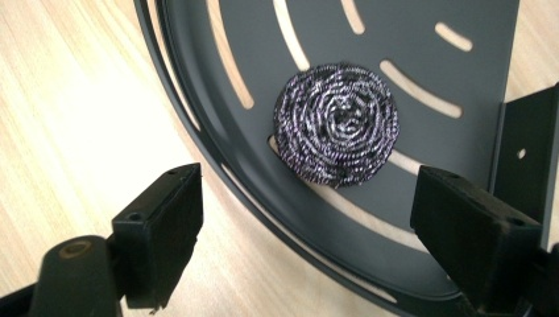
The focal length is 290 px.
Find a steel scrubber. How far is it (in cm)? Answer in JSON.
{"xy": [336, 123], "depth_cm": 13.2}
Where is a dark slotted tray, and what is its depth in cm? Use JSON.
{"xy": [460, 85], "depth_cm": 17.1}
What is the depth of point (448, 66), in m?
0.171
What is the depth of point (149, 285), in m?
0.053
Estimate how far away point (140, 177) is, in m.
0.172
